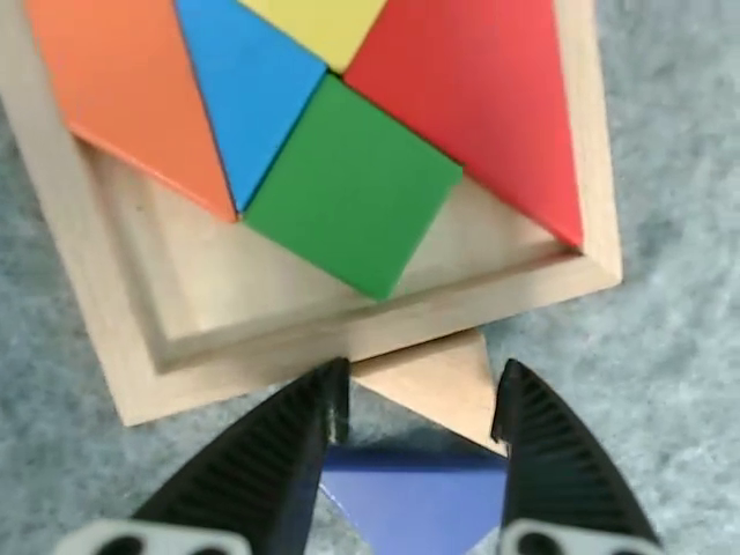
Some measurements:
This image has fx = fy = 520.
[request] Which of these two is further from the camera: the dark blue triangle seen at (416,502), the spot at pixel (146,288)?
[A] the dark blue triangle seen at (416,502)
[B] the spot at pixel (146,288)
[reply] A
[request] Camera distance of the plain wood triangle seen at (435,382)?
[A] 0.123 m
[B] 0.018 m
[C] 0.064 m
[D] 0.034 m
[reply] A
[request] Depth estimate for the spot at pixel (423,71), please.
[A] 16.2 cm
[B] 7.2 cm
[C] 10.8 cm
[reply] C
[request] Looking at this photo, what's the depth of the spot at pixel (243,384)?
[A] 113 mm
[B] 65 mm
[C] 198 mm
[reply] A
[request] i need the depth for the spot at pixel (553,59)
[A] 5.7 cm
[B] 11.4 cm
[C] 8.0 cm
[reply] B
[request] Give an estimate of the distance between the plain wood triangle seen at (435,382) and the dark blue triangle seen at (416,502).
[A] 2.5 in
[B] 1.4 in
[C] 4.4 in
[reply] B
